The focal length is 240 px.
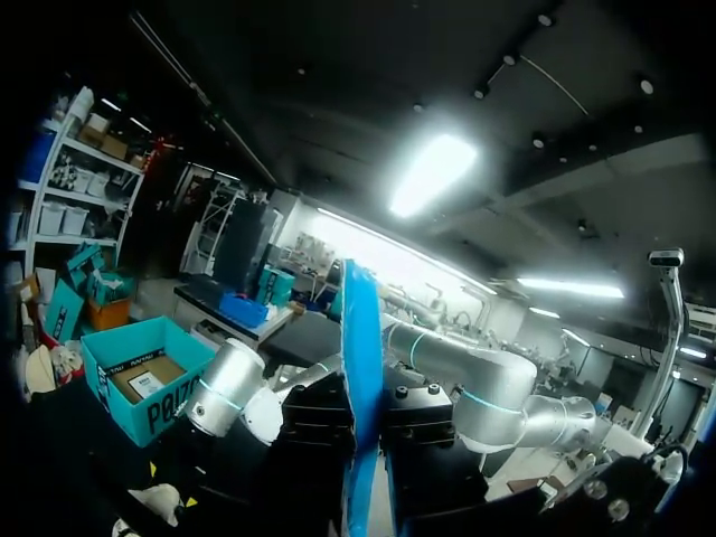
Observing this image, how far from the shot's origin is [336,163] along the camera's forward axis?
157.27 inches

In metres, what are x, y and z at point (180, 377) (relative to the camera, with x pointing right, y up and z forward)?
(-0.476, -0.248, 0.409)

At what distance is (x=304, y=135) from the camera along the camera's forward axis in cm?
331.3

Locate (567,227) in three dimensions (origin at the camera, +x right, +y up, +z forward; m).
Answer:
(2.487, 0.646, 2.166)

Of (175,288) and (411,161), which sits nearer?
(175,288)

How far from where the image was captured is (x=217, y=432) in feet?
0.920

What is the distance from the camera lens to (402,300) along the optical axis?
136.5cm

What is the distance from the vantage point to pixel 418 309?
1353mm

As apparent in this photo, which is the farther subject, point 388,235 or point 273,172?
point 388,235

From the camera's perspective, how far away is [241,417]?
13.90 inches

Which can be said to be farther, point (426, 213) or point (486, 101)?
point (426, 213)

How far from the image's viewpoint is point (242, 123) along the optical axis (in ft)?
8.158

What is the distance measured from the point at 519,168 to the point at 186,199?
15.933 feet

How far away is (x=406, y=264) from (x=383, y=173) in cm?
241.4

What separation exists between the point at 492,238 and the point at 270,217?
12.561ft

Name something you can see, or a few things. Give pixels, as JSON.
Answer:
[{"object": "shoebox", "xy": [144, 387]}, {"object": "insole", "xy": [361, 380]}]

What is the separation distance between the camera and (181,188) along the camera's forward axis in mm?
2948

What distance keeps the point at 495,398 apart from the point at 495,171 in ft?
8.673
